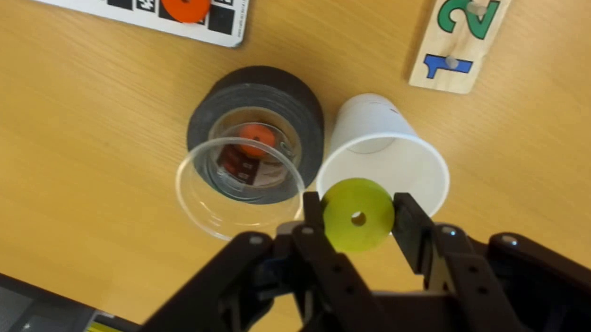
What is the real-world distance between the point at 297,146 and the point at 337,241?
14.3cm

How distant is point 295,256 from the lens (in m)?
0.117

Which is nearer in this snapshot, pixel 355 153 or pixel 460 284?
pixel 460 284

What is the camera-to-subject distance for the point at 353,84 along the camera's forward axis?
31.3 cm

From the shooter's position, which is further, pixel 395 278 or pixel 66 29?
pixel 395 278

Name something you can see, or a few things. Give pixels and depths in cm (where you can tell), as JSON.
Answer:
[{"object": "flat orange ring", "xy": [260, 132]}, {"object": "black tape roll", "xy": [265, 96], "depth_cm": 27.3}, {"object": "clear plastic cup", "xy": [218, 212]}]

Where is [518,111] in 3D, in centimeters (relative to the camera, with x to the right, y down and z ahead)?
(20.2, -4.9, 31.6)

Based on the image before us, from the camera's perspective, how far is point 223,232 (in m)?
0.280

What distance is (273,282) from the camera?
0.384 ft

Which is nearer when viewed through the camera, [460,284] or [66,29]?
[460,284]

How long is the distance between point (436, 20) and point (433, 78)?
0.154 feet

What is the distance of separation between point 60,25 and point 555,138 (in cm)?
45.8

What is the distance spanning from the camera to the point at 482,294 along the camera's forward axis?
86 mm

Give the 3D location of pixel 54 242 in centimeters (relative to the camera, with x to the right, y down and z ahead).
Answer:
(-31.3, 10.0, 45.1)

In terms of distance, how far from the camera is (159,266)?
0.464m

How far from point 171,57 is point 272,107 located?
4.33 inches

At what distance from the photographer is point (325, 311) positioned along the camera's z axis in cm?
8.5

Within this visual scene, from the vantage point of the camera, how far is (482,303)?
8.2 cm
